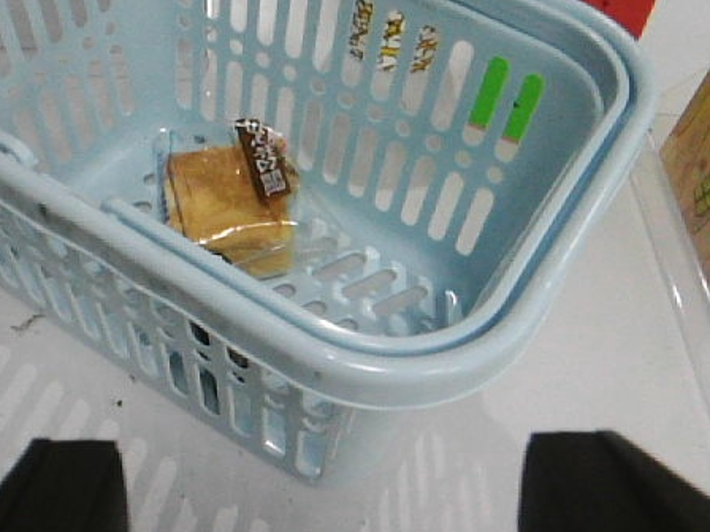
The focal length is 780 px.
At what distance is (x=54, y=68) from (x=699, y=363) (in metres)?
0.414

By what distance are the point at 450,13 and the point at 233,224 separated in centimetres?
15.9

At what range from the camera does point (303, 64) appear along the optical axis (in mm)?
442

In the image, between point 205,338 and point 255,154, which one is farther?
point 255,154

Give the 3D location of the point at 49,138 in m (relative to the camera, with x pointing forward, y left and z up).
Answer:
(0.455, 0.180, 0.075)

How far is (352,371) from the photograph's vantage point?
232 millimetres

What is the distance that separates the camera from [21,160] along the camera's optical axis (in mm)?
268

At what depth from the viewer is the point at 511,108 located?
1.296 feet

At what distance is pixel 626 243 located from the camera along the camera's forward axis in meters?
0.538

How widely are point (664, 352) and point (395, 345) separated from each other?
0.307 metres

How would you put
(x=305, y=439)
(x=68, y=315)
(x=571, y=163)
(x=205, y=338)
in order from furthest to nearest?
1. (x=68, y=315)
2. (x=305, y=439)
3. (x=205, y=338)
4. (x=571, y=163)

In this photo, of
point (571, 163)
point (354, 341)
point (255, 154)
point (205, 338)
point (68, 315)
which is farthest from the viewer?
point (255, 154)

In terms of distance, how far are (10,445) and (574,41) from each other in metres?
0.337

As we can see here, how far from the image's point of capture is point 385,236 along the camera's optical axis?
49.2 cm

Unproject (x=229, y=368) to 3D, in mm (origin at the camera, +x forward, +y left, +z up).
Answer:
(328, 53, -43)

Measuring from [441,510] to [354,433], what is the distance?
0.114m

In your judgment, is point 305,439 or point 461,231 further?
point 461,231

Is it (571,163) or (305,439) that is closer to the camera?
(571,163)

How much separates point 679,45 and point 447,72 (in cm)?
33.0

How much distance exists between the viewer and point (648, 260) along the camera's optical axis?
53.2 centimetres

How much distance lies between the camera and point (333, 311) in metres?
0.460

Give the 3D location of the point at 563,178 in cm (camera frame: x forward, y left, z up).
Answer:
(30.0, -7.8, 3.3)

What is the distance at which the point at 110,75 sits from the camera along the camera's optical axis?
0.472m
